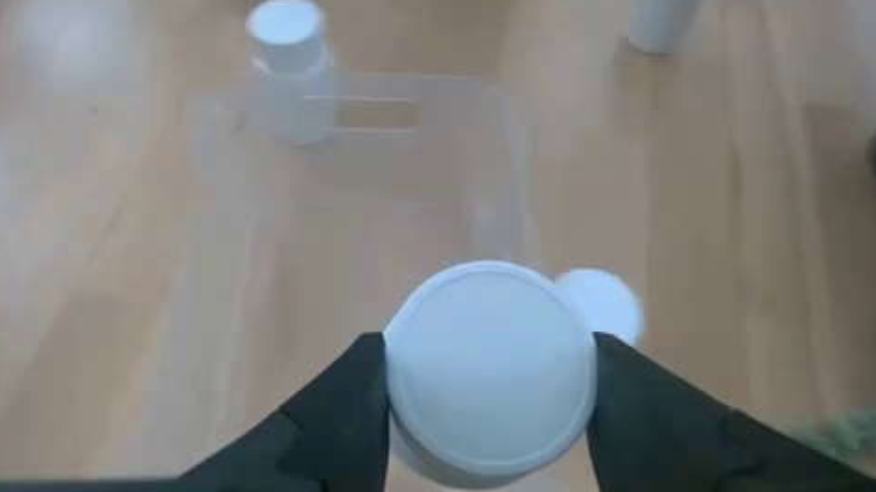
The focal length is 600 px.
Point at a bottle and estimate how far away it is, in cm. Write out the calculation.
Location: (284, 24)
Edge pixels: (256, 74), (333, 67)
Size in the image = √((333 − 256)² + (74 − 67)²) = 77 px
True size ≈ 3.9 cm
Distance = focal length × true size / size in the image = 600 × 3.9 / 77 = 30.4 cm
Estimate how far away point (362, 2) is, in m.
0.411
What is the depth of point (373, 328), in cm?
28.8
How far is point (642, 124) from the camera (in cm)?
36.2
